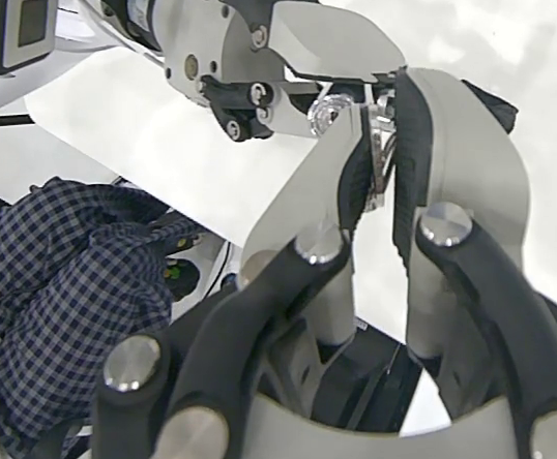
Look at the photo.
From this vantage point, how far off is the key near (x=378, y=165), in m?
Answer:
around 0.122m
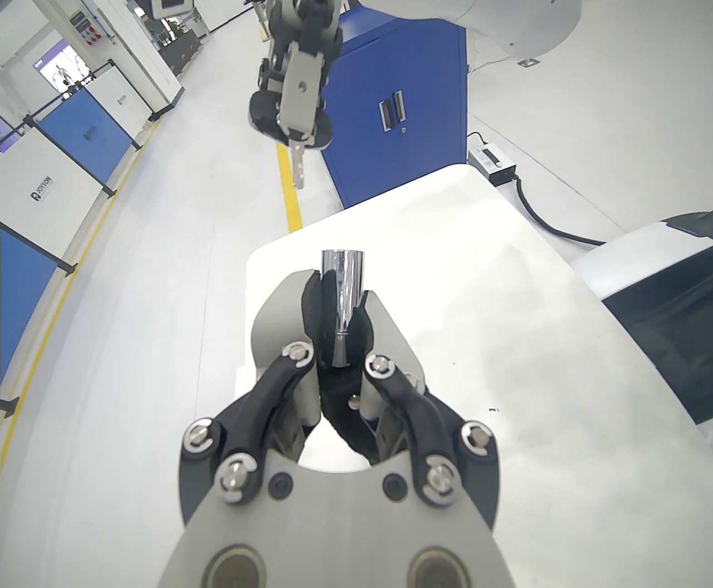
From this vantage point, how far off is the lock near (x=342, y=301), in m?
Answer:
around 0.113m
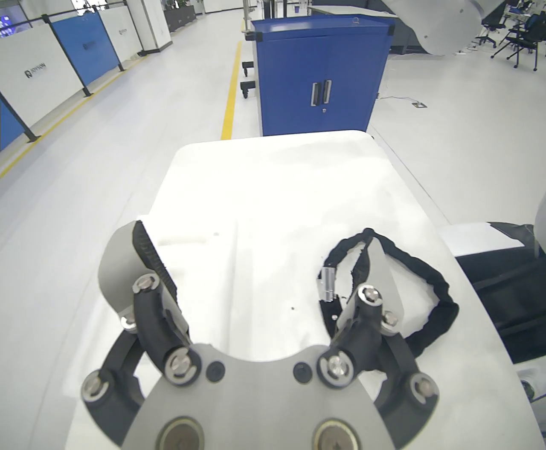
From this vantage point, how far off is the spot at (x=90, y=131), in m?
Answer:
around 2.247m
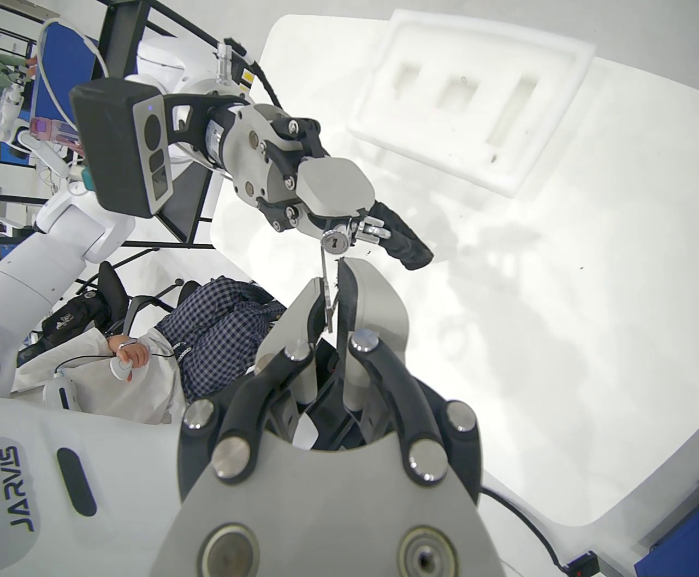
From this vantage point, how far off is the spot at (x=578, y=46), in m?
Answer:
around 0.282m
